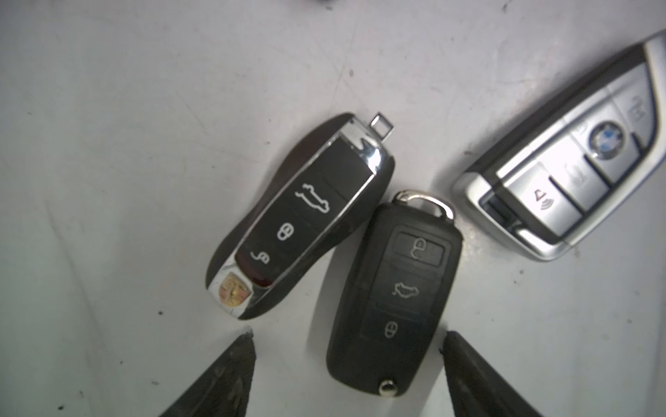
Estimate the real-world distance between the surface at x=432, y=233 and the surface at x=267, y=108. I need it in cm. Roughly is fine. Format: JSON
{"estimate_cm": 7}

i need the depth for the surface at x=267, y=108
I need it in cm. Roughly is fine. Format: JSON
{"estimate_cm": 8}

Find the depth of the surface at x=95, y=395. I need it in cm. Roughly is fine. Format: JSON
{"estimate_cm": 10}

